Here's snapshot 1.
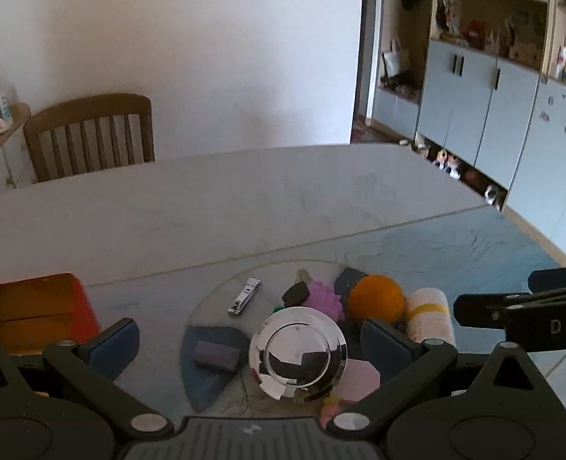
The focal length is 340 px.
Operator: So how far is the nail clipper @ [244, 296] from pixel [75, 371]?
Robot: 273 millimetres
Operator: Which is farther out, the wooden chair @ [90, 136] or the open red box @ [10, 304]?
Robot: the wooden chair
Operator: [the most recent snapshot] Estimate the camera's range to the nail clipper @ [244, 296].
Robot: 341 millimetres
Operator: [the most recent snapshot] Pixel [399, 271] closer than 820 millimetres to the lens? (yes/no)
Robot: yes
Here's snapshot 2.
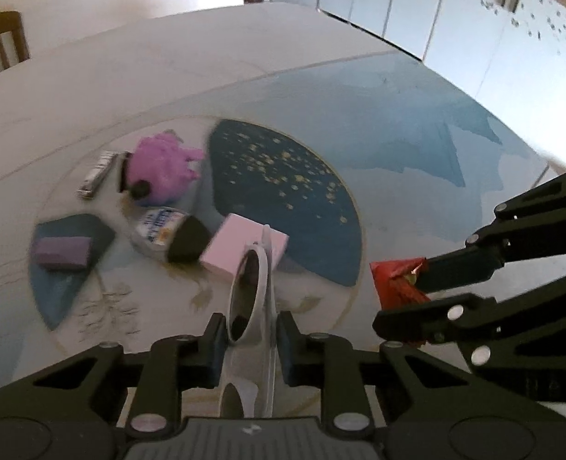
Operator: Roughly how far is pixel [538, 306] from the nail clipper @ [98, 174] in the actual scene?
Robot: 288 millimetres
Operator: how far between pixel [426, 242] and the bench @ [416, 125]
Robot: 163 millimetres
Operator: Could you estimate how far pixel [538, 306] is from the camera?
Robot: 88 millimetres
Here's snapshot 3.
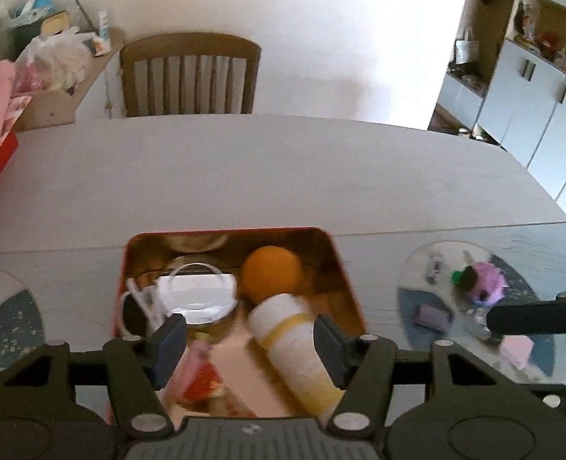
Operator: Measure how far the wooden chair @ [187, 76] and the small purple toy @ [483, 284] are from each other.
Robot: 1066 millimetres
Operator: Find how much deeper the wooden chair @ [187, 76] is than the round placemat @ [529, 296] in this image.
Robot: 670 millimetres
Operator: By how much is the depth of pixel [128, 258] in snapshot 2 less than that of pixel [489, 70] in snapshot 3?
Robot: 2207 millimetres
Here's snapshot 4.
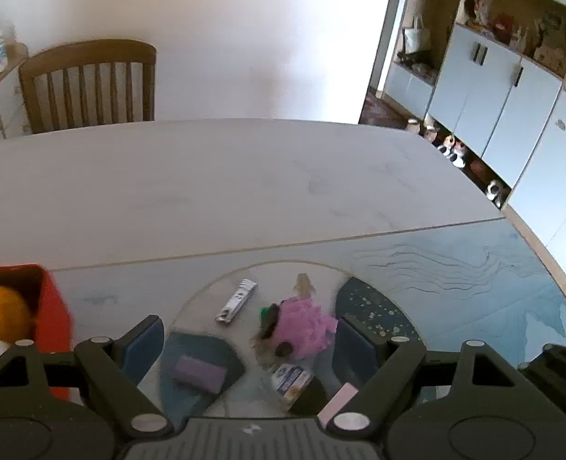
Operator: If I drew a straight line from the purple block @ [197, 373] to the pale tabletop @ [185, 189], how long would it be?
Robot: 242 millimetres
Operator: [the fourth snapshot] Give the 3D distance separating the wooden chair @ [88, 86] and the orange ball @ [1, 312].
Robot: 996 millimetres
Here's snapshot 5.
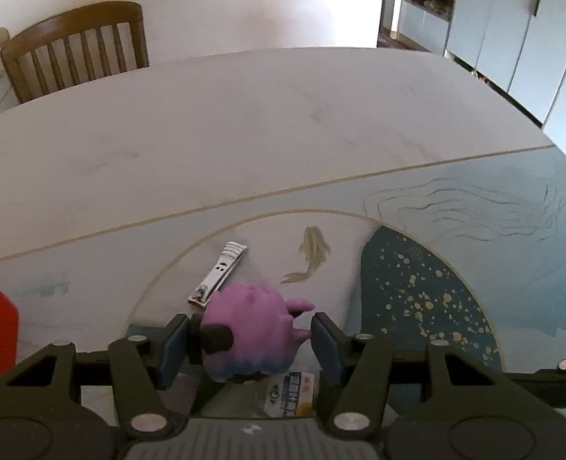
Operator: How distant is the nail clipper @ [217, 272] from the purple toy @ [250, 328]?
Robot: 90 millimetres
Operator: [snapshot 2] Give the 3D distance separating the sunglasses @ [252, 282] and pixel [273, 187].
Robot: 129 millimetres
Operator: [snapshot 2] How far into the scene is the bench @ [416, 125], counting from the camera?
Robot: 348 millimetres
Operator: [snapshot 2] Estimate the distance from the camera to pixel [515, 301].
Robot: 97 millimetres
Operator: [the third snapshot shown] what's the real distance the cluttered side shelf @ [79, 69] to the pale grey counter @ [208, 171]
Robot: 442 millimetres
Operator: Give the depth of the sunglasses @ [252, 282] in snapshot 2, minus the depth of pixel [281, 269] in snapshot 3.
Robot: -135 millimetres
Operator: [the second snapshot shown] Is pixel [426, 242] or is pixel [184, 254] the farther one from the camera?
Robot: pixel [426, 242]
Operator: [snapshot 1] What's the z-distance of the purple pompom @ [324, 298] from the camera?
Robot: 303 millimetres
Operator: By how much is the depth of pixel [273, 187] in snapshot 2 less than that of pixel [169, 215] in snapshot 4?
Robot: 114 millimetres
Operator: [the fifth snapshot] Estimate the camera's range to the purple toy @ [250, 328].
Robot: 134 millimetres
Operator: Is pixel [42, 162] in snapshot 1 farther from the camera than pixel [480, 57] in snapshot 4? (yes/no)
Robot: no
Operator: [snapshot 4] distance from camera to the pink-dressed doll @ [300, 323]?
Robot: 254 millimetres
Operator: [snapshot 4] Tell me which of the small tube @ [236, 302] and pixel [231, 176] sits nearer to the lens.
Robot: the small tube @ [236, 302]
